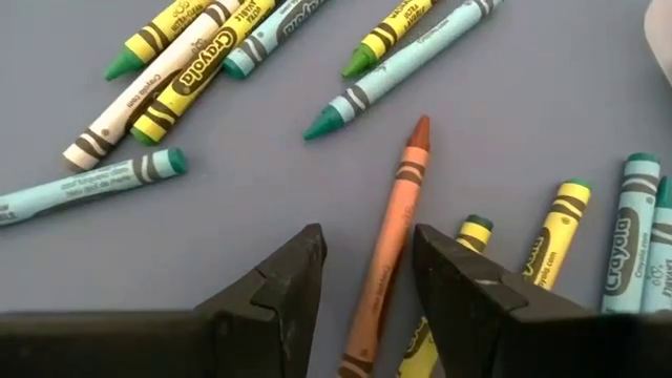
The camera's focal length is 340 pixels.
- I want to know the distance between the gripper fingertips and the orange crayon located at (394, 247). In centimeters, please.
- About 0.9cm from the orange crayon located at (394, 247).
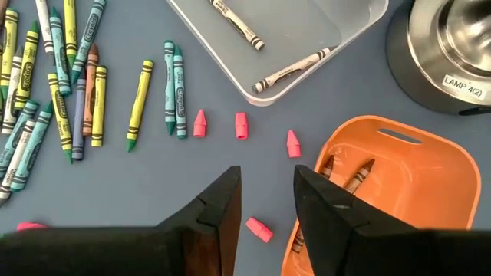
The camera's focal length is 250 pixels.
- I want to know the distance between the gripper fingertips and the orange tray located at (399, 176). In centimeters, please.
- About 17.2cm from the orange tray located at (399, 176).
